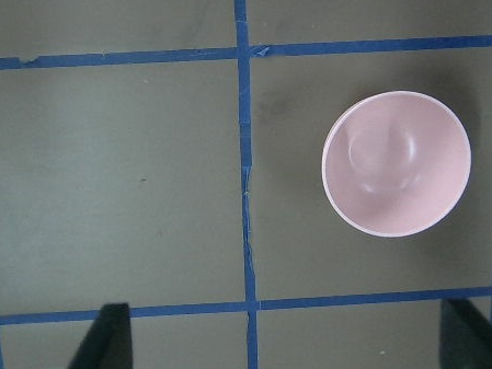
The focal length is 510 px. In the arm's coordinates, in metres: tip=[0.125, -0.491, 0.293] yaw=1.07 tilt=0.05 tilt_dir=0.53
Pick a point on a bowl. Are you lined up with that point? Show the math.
Bowl: pixel (397, 152)
Where the gripper would land: (247, 152)
Gap right in the image ~ 0.133 m
Gap up in the image ~ -0.004 m
Image right, in the arm's axes = (cos(yaw), sin(yaw)) = (cos(1.07), sin(1.07)) = (0.480, 0.877)
Image up, in the arm's axes = (-sin(yaw), cos(yaw)) = (-0.877, 0.480)
Move = gap right * image right + gap up * image up = 0.133 * (0.480, 0.877) + (-0.004) * (-0.877, 0.480) = (0.067, 0.115) m
Goal = tip + move = (0.125, -0.491) + (0.067, 0.115) = (0.192, -0.376) m
Length of the move = sqrt(0.067**2 + 0.115**2) = 0.133 m
Lined up (within 0.02 m)? 0.133 >= 0.02, so no
